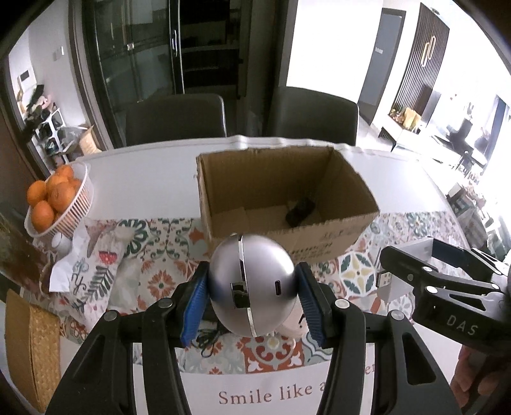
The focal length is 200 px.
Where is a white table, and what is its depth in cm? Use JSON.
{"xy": [144, 179], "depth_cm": 45.1}
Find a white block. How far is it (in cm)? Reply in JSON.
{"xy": [396, 284], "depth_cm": 12.2}
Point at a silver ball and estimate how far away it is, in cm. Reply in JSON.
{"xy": [251, 284], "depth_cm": 9.5}
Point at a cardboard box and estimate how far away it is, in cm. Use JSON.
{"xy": [319, 246], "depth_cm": 26.4}
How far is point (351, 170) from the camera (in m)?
0.286
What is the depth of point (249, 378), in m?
0.227
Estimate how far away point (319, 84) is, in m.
1.107
